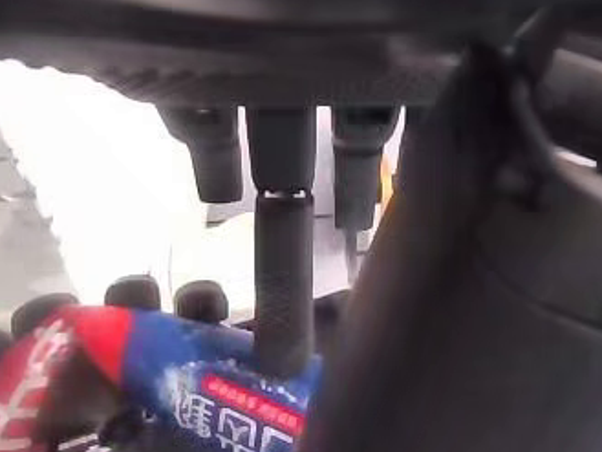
the point at column 387, row 429 depth estimate:
3 inches
the point at column 293, row 48 depth value:
2 inches
the point at column 460, row 134 distance from lens:
2 inches
est. distance the point at column 385, row 57 to the point at column 247, row 118:
3 inches
nearer of the point at column 88, row 70 and the point at column 247, row 118:
the point at column 88, row 70
estimated depth of the point at column 383, row 72:
3 inches
d(the point at column 88, row 70, the point at column 387, row 429):
2 inches
